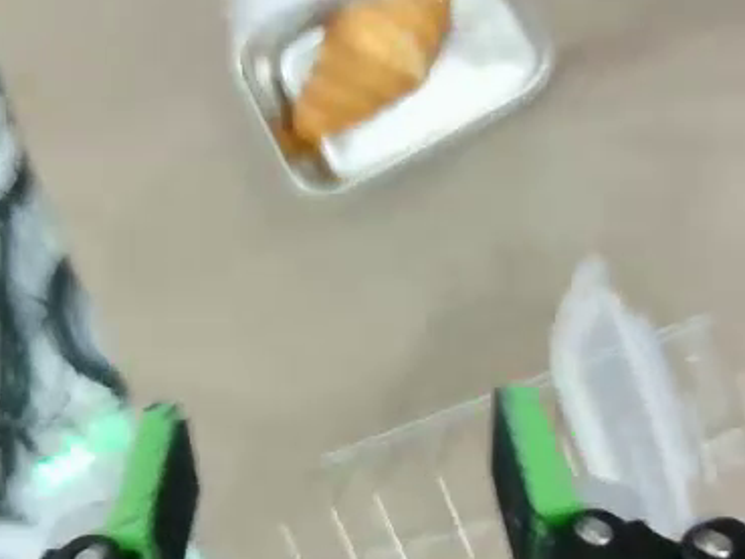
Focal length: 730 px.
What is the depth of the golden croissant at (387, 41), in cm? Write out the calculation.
Real size ≈ 12.5 cm
Opposite edges: (297, 98), (451, 2)
Size in the image = √((451 − 297)² + (98 − 2)²) = 181 px
Depth = focal length × real size / size in the image = 730 × 12.5 / 181 = 50.4 cm
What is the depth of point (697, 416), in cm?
46.1
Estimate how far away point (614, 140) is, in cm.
45.9
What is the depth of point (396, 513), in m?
0.526
